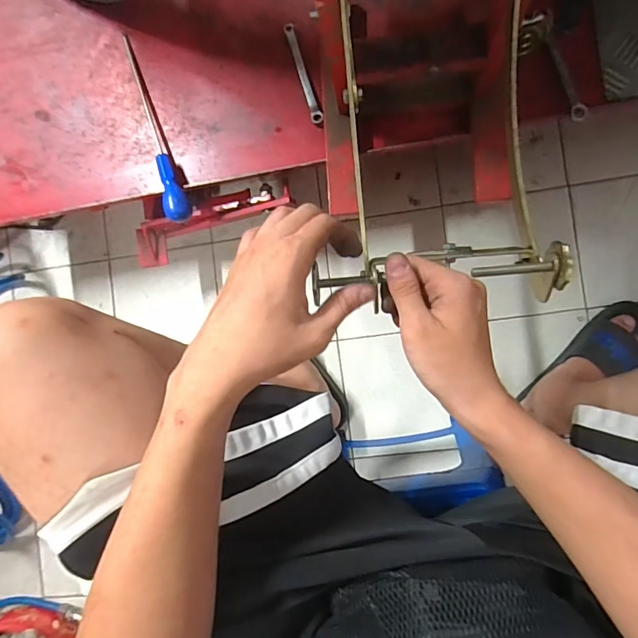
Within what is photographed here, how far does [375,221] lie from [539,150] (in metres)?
0.282

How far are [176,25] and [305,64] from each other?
0.627 ft

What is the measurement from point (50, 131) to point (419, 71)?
1.667 feet

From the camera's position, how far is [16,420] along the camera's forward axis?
0.298 metres

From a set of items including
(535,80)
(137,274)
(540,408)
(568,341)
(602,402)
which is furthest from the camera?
(137,274)

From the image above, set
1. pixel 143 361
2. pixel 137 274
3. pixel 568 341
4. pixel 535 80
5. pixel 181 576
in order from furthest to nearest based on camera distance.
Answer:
1. pixel 137 274
2. pixel 568 341
3. pixel 535 80
4. pixel 143 361
5. pixel 181 576

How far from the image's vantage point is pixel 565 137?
700 mm

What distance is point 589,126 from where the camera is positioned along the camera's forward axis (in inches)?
27.16

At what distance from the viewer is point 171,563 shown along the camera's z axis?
0.272 meters

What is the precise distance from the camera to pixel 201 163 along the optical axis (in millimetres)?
600

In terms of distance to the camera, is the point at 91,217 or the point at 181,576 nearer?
the point at 181,576

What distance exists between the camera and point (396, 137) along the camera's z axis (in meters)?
0.567

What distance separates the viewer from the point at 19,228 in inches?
32.00

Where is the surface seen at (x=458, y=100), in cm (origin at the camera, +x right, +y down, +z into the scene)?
(16.3, -25.5, 52.0)

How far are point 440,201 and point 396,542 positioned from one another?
54.6 centimetres

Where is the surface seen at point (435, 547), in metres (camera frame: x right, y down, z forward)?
(0.090, 0.176, 0.343)

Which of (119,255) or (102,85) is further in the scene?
(119,255)

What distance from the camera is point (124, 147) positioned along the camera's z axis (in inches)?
24.06

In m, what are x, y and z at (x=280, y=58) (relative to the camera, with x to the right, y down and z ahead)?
(-0.050, -0.339, 0.579)

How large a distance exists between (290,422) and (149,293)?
1.617 feet

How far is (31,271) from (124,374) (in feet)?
2.104

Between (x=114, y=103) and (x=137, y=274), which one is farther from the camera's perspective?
(x=137, y=274)

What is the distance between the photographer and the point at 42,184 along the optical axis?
633 mm
